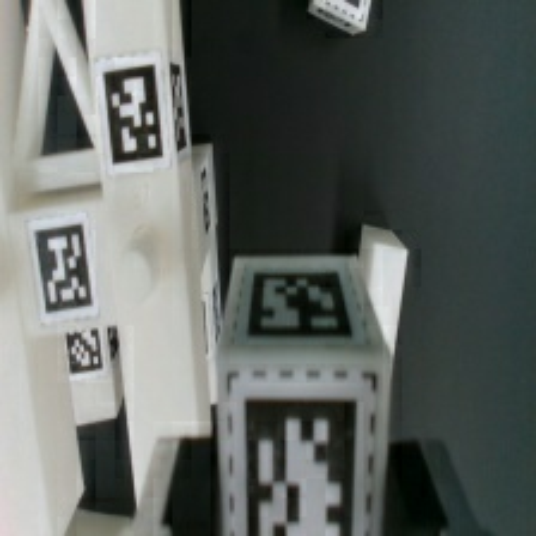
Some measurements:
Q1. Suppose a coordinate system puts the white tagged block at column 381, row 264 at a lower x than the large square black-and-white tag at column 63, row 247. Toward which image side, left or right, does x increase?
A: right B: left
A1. B

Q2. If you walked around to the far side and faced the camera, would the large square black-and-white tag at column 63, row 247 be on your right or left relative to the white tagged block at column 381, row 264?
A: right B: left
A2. A

